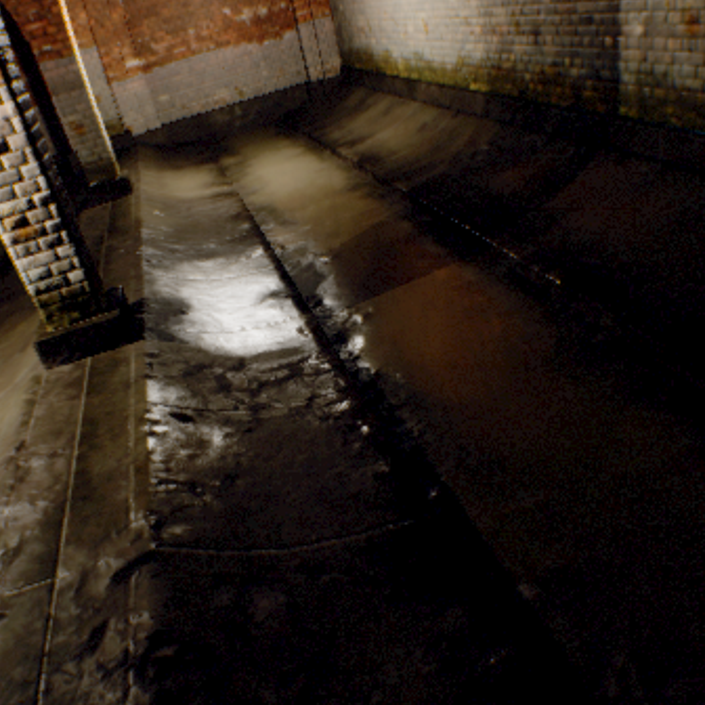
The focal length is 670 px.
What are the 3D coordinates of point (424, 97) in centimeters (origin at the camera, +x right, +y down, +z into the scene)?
(99, -367, 989)

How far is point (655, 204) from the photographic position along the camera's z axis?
5282 millimetres

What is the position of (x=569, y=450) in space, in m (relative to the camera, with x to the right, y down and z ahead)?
(1.10, 0.51, 3.57)

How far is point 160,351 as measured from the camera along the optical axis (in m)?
4.60

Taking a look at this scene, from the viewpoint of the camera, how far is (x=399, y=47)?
34.4 ft

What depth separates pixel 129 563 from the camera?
2736mm

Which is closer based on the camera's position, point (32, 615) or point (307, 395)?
point (32, 615)

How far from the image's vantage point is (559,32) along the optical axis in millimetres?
6549

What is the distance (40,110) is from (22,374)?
1032 centimetres

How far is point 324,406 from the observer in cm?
412

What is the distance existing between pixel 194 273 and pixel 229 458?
317cm

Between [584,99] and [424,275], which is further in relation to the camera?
[584,99]

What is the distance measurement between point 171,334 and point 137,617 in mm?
2758

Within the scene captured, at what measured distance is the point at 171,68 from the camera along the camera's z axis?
13.2 m

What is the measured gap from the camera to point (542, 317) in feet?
15.8

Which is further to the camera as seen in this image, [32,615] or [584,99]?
[584,99]

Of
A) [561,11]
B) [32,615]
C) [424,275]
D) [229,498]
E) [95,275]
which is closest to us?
[32,615]

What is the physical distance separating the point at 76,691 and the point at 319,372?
8.50ft

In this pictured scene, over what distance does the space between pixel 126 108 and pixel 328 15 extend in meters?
4.33

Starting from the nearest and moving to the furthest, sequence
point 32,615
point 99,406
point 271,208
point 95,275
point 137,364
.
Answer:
point 32,615, point 99,406, point 137,364, point 95,275, point 271,208

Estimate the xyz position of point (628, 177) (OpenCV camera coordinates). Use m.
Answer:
(2.20, -1.42, 5.70)

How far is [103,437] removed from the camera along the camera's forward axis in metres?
3.65

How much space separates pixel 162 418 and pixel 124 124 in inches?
434
